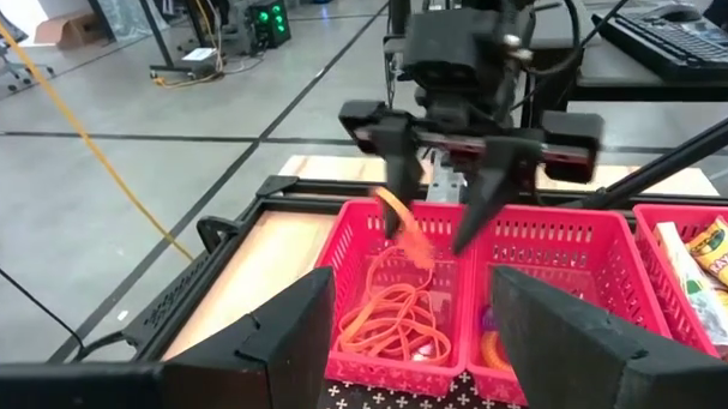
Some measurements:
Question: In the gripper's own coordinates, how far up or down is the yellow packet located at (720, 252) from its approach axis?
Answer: 65 mm down

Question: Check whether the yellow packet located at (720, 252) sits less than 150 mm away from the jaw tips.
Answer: no

